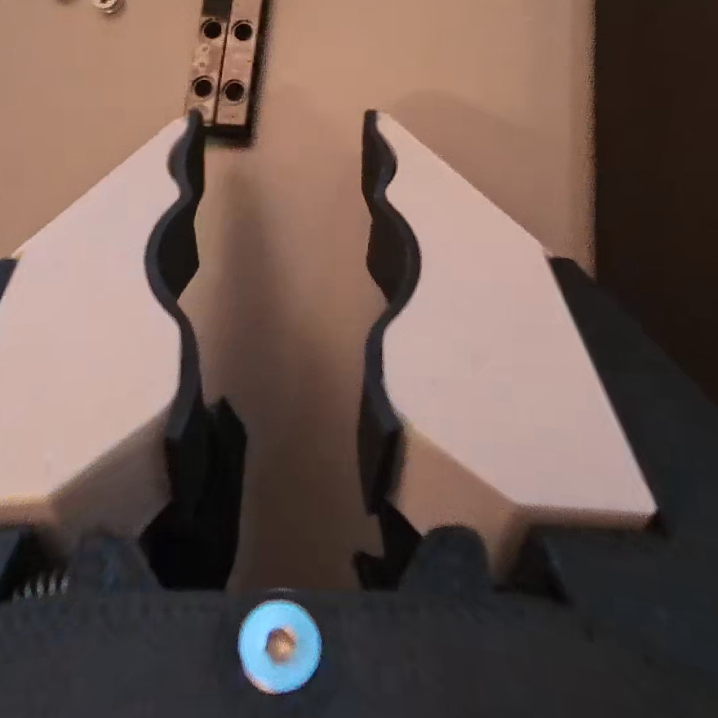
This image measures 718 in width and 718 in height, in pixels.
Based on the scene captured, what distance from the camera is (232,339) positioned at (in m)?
0.160

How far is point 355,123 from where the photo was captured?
15.6 cm

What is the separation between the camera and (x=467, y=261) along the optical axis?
0.309ft

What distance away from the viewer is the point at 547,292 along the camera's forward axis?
0.091 metres

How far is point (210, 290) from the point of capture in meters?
0.159

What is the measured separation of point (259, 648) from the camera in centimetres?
5.8

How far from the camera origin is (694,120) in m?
0.134
